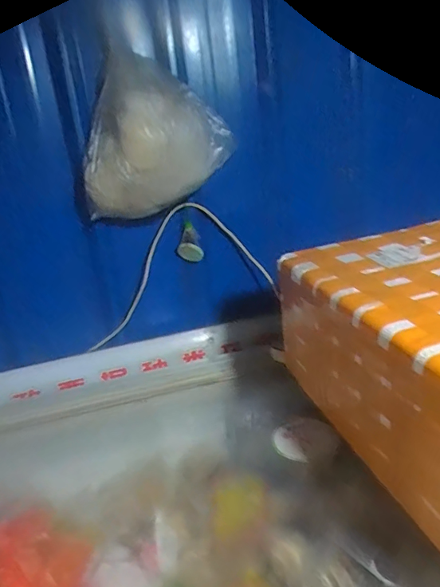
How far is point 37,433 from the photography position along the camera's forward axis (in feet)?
3.403

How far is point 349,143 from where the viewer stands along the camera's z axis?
4.106 ft

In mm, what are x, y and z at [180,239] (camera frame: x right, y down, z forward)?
(-96, -131, 1130)

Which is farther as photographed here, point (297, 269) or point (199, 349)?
point (199, 349)

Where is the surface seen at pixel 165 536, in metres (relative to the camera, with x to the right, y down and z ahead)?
(-0.100, 0.447, 0.856)

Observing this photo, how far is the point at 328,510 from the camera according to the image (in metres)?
0.805

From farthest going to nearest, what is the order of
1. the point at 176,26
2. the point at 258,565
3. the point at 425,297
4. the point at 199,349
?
the point at 199,349
the point at 176,26
the point at 258,565
the point at 425,297

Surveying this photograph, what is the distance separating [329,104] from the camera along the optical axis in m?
1.185

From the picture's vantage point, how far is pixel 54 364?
1124 millimetres

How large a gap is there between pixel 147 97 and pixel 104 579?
33.28 inches

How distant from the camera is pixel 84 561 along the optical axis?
75.9 cm

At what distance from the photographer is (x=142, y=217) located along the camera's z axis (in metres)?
1.028

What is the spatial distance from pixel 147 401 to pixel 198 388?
122 mm

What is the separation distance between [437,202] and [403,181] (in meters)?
0.143

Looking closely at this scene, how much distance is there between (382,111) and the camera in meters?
1.211

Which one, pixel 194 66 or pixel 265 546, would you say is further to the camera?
pixel 194 66

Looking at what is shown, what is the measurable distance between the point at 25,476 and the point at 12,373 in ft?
0.774

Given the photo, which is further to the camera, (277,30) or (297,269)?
(277,30)

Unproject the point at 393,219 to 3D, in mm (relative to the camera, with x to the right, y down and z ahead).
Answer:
(526, -224, 1412)

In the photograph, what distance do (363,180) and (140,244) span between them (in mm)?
671

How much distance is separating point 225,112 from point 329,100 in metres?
0.268

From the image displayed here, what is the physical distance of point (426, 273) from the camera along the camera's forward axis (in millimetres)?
726

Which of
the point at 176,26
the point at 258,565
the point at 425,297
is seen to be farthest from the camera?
the point at 176,26
